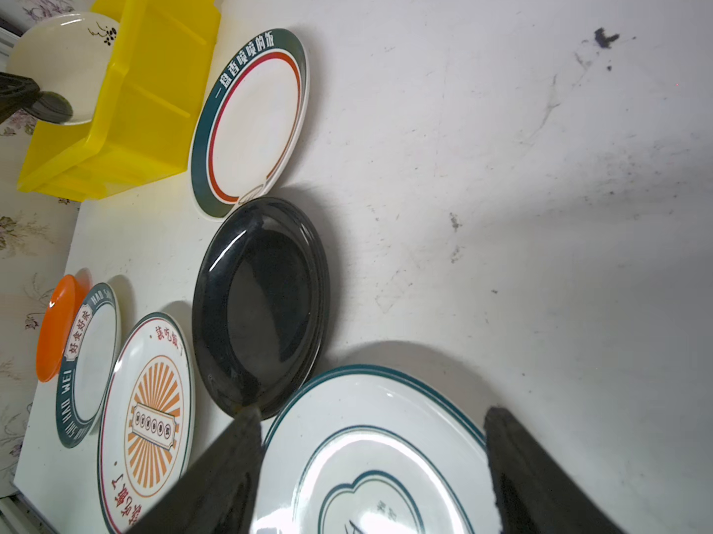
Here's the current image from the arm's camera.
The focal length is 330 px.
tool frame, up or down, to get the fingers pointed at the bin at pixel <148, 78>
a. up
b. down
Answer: a
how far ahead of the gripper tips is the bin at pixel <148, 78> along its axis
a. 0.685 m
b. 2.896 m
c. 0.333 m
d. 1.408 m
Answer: c
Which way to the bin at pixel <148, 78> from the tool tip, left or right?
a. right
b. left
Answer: b
